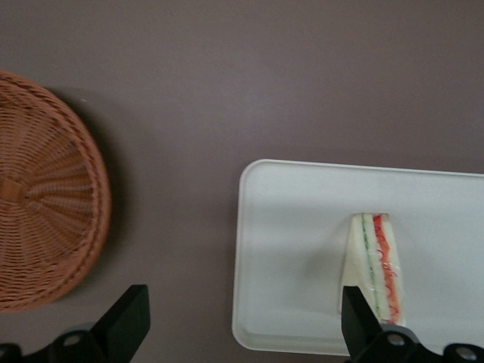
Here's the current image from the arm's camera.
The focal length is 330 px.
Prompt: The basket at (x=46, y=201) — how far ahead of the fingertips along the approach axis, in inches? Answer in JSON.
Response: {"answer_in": 10.4}

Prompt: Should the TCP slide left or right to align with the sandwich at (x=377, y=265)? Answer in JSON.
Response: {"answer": "right"}

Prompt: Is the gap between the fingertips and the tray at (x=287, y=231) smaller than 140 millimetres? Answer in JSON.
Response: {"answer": false}

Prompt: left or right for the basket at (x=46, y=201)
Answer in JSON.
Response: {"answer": "left"}

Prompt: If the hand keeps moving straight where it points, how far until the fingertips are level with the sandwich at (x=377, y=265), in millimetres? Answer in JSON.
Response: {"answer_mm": 213}

